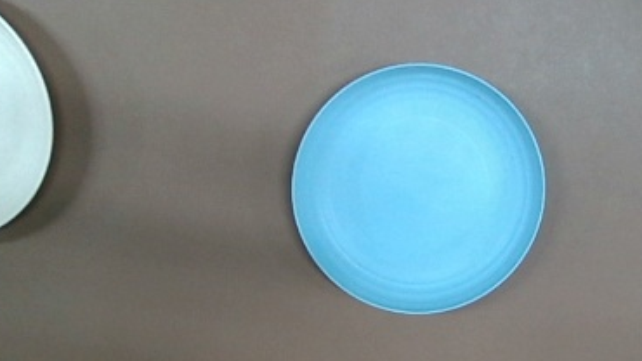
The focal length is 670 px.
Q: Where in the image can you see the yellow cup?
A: Not in view
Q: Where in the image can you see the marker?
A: No marker visible
